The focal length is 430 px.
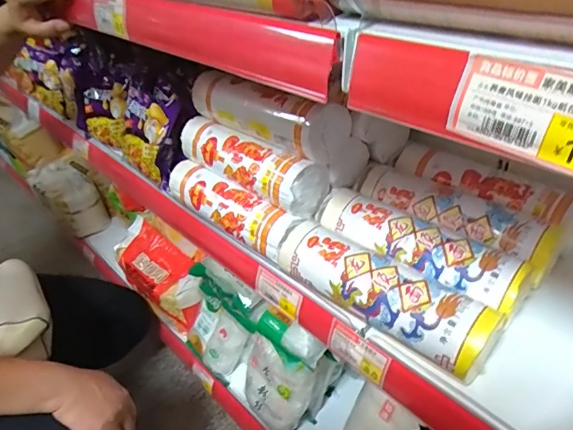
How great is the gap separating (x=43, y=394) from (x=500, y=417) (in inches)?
19.40

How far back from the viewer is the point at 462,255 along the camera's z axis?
16.63 inches

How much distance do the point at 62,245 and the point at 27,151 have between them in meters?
0.29

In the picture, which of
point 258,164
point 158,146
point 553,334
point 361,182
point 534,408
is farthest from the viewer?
point 158,146

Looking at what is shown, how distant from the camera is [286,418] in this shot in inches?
27.66

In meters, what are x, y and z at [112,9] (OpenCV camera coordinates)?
(-0.182, -0.215, 0.451)

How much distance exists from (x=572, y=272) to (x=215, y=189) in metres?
0.42

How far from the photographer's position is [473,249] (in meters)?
0.42

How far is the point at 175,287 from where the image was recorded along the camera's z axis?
84.0 cm

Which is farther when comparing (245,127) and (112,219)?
(112,219)

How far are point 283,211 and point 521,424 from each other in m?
0.30

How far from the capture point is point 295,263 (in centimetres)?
46.9

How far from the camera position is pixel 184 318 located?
0.87 metres

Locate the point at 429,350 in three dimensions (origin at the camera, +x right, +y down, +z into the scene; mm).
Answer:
(125, 118, 377)

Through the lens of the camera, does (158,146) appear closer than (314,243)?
No

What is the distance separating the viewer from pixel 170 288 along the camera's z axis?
844mm

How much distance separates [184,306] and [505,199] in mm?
611

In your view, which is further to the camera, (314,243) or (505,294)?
(314,243)

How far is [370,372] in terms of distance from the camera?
17.06 inches

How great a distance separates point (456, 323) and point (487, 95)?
22.4 cm

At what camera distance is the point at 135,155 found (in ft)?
2.28

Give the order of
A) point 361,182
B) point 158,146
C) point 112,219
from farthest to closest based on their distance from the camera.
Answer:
point 112,219
point 158,146
point 361,182

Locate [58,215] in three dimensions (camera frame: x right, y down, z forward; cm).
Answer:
(-61.5, 0.1, 116.5)
